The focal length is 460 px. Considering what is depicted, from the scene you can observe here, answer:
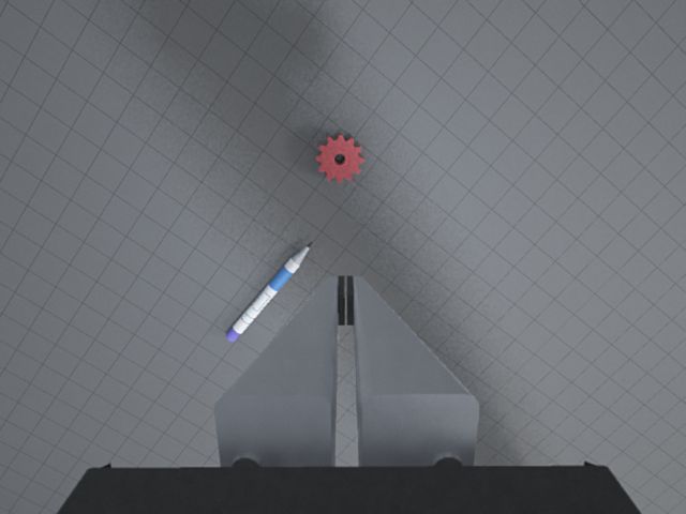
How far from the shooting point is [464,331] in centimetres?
45.8

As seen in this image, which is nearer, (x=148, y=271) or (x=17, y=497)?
(x=148, y=271)

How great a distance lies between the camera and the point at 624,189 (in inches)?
16.38

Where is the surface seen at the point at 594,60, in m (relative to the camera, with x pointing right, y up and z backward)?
(0.209, 0.163, -0.381)

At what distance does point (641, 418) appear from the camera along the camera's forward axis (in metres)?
0.496

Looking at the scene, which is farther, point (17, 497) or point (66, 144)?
point (17, 497)

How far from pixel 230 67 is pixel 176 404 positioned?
334 mm

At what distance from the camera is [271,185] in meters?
0.408

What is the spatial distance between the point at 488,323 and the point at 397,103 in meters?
0.230

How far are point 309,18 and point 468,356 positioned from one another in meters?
0.345

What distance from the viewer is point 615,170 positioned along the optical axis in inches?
16.17

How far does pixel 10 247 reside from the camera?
42.0 centimetres

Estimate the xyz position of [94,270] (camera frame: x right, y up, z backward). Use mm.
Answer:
(-231, -13, -428)

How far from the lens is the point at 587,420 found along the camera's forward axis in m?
0.495

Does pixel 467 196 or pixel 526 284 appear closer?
pixel 467 196

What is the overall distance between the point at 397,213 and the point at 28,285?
1.153 feet

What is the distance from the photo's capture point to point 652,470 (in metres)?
0.519
